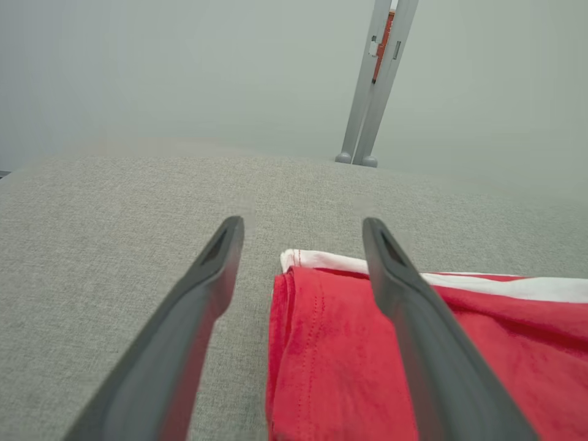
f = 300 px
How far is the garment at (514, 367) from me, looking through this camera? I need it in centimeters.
17.7 centimeters
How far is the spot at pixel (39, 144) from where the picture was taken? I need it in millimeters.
746 millimeters
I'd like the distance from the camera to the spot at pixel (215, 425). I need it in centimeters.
15.8 centimeters
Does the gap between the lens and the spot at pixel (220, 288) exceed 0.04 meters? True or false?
True
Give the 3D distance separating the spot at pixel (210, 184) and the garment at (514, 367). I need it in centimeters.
29.8 centimeters
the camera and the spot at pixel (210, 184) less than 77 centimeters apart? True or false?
True
